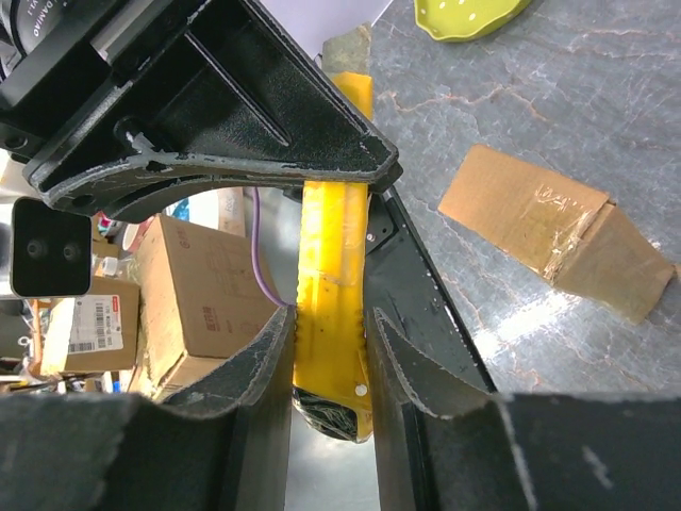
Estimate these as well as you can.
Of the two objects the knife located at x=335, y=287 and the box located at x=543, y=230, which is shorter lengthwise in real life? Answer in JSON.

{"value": "knife"}

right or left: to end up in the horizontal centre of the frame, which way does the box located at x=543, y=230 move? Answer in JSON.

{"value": "left"}

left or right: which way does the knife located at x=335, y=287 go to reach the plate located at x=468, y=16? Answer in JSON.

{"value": "right"}

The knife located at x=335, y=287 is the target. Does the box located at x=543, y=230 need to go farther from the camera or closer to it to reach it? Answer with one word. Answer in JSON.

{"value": "closer"}

